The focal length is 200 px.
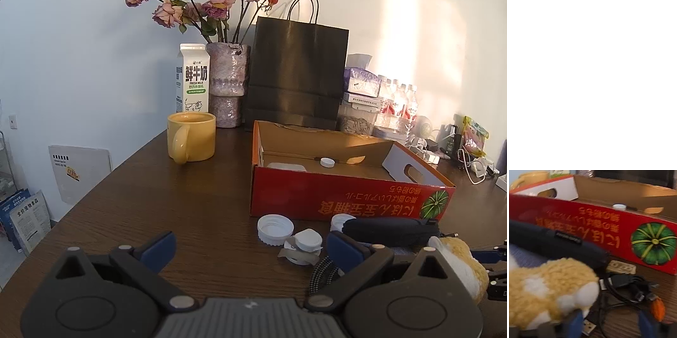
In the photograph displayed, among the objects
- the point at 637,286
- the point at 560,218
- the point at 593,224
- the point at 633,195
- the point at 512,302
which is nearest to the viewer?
the point at 512,302

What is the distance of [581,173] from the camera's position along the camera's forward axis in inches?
27.50

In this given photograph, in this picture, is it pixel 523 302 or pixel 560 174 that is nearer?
pixel 523 302

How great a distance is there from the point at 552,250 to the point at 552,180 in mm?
299

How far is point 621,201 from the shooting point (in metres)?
0.469

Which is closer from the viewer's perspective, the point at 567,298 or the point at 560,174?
the point at 567,298

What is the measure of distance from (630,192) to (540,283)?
374 millimetres

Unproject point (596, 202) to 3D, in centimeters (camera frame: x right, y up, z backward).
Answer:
(0.7, 13.5, -50.0)

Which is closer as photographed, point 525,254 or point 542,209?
point 525,254

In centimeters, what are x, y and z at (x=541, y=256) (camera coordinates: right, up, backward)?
(-5.7, -0.3, -21.3)

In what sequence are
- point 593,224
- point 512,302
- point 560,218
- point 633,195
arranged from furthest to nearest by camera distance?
point 633,195, point 560,218, point 593,224, point 512,302

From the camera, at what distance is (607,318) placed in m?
0.182

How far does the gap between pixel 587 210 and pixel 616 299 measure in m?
0.124

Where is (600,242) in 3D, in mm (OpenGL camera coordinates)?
(11, 17, -273)

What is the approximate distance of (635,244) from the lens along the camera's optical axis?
24.6 centimetres

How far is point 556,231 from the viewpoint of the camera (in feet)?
0.685

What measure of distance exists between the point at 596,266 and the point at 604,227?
0.242 ft

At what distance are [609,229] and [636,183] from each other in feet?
0.762

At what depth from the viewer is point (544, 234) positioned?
210mm

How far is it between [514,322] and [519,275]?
3.6 cm

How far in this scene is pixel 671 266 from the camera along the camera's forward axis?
233 mm

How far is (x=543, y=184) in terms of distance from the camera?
42.0cm

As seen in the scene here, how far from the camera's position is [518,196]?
1.041 feet
